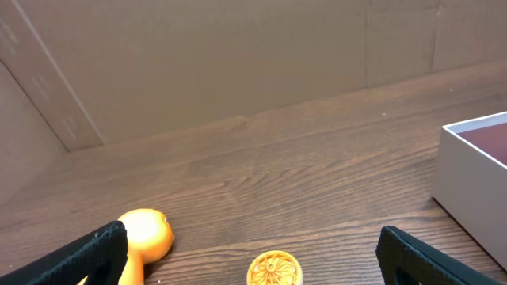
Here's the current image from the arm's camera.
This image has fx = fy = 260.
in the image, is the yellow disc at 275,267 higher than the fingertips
no
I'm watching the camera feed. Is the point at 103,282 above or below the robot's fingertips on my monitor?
below
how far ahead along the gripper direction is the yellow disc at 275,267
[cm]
9.1 centimetres
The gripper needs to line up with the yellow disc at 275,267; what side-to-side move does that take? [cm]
1.9 centimetres to the right
